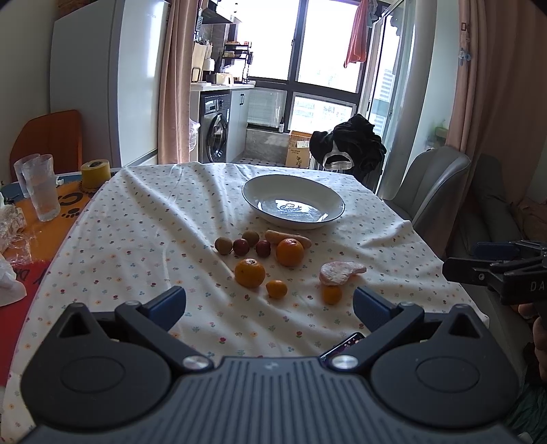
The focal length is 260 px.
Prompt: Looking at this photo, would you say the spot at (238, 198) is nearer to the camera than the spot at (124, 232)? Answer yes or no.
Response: no

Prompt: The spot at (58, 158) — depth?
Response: That's 818mm.

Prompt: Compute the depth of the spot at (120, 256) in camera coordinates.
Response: About 340mm from the camera.

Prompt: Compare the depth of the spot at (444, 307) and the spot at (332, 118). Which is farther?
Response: The spot at (332, 118) sits farther back.

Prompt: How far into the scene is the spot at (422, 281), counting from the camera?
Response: 384mm.

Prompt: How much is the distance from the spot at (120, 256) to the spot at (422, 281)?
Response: It's about 501mm.

